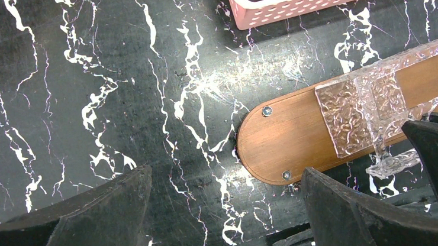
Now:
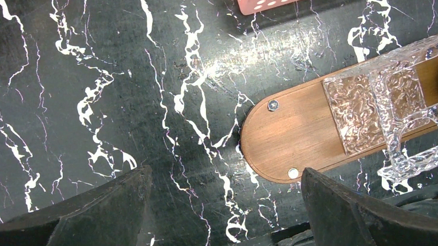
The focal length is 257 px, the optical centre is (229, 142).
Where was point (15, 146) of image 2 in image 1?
[19, 149]
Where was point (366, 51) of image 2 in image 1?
[351, 64]
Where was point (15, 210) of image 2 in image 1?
[15, 212]
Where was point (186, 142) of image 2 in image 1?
[185, 146]
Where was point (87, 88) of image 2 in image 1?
[92, 95]
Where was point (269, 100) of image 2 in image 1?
[263, 107]
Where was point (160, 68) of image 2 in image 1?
[161, 76]
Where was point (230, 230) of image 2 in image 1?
[226, 232]
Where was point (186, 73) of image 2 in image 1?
[186, 82]
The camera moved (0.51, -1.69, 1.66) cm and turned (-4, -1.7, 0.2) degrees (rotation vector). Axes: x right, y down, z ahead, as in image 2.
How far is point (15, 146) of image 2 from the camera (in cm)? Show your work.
Same point in image 1: (19, 149)
Lens distortion: small
Corrected for the turn = (19, 149) rotated by (4, 1.7, -0.2) degrees = (31, 132)
Shift in x = 31 - 15 = 16 px
Pixels from centre = 31 - 229 = -198 px
Depth = (focal length * move right - pixels from centre * move ahead) / shift = (257 * 0.51 - (-198) * 1.66) / 16 = (131.07 - (-328.68)) / 16 = 459.75 / 16 = 28.7 cm
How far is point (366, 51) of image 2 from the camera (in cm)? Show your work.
Same point in image 1: (351, 64)
Lens distortion: small
Corrected for the turn = (351, 64) rotated by (4, 1.7, -0.2) degrees = (363, 42)
Shift in y = 42 - 51 = -9 px, too small to triangulate
Depth ~ 29.7 cm
